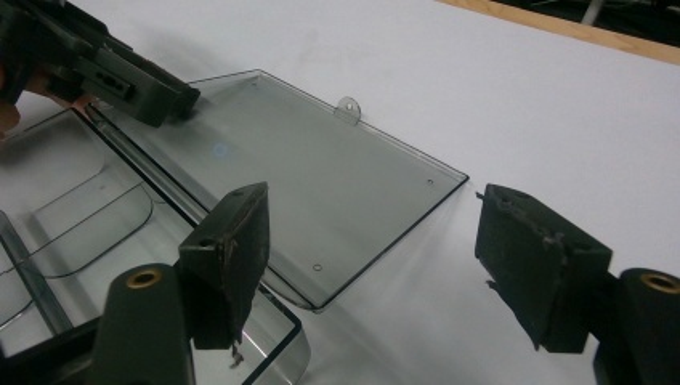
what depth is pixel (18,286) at 16.7 cm.
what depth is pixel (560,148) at 20.9 cm.
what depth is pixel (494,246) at 9.1 cm.
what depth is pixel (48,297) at 16.3 cm.
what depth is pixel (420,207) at 18.8 cm.
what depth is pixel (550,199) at 18.6 cm.
